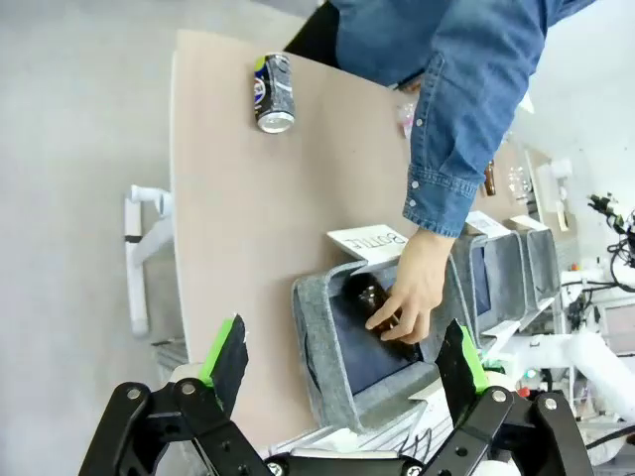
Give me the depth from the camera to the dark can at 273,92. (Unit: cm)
48.1 centimetres
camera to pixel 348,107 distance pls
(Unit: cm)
63.8 centimetres
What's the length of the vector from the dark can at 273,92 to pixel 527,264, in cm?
77.1 centimetres
